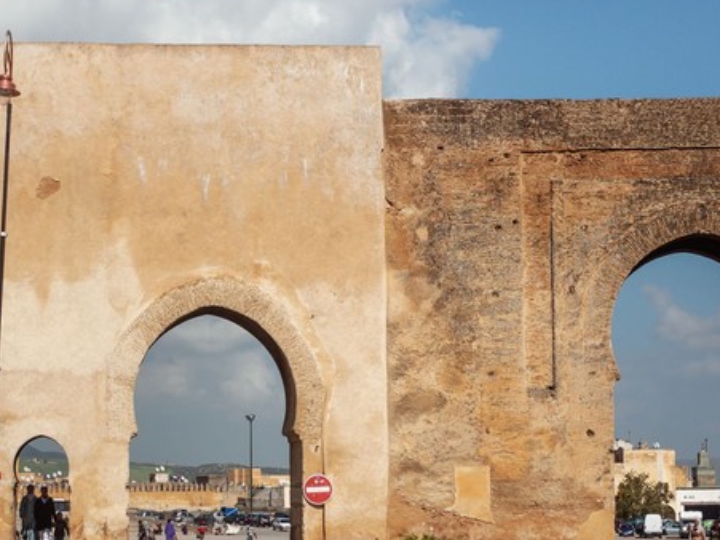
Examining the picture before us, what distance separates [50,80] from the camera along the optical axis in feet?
79.6

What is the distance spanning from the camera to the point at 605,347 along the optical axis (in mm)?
23854

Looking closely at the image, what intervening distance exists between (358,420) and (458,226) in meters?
3.41

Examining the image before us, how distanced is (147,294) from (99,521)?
11.5 feet

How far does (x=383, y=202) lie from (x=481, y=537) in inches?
212

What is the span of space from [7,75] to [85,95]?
1867mm

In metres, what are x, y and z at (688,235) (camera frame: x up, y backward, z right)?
(0.54, -24.10, 5.15)

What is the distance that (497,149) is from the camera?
2420 centimetres

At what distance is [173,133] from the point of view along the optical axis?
24.3 metres

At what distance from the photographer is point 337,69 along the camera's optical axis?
2454 centimetres

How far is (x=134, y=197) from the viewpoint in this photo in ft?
78.8

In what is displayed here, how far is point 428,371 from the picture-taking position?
2381 centimetres

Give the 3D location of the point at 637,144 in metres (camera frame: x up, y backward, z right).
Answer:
(1.97, -24.25, 4.36)

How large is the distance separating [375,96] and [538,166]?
110 inches

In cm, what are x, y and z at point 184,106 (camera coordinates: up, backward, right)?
(256, -2435, -275)

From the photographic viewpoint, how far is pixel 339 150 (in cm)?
2430

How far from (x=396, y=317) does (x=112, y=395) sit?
4510 mm

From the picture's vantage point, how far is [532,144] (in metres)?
24.2
